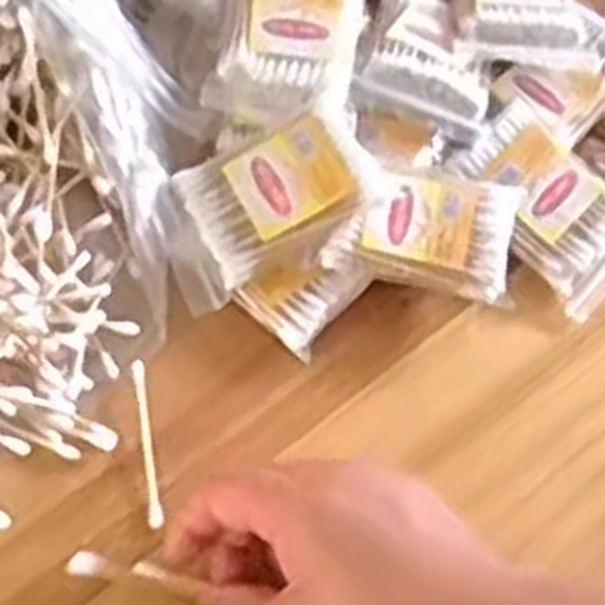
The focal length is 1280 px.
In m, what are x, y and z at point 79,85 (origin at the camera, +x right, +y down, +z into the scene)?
(-0.094, -0.090, 0.543)

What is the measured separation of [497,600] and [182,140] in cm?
25.7

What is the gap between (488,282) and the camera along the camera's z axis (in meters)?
0.54

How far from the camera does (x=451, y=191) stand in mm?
558

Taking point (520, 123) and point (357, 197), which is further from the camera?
point (520, 123)

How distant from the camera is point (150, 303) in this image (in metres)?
0.54

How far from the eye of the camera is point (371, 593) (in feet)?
1.38

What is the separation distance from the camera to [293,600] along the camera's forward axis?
439 millimetres

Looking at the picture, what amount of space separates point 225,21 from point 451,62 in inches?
4.08

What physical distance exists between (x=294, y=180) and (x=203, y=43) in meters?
0.11

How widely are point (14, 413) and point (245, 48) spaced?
188mm

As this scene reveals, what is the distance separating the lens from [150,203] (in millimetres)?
554

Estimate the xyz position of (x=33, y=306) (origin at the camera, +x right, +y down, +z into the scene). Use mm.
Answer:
(-104, 1, 491)

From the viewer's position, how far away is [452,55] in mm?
603

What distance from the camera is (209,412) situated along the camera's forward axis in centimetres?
52.9

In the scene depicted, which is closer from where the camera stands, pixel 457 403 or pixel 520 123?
pixel 457 403

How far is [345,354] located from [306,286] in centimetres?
3.5

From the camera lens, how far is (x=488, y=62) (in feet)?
2.00

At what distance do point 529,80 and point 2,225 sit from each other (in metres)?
0.25

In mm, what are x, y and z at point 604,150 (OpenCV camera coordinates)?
(138, -69, 619)
